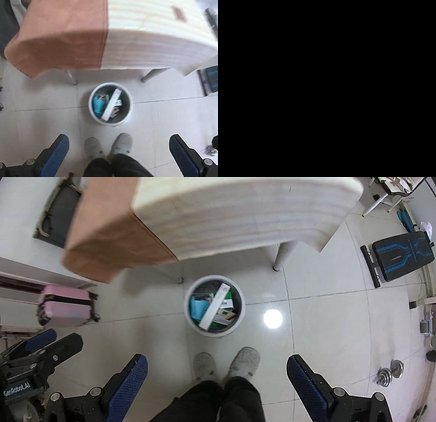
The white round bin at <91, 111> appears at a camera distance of 27.2 in.
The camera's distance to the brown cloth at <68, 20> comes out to 11.1 in.
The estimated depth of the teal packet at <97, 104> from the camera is 30.0 in.
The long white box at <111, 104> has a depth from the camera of 29.0 in.
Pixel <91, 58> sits 16.1 in from the camera.
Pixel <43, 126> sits 34.6 in from the camera.
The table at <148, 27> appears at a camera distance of 11.9 in.
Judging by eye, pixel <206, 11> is 36.2 in from the camera.
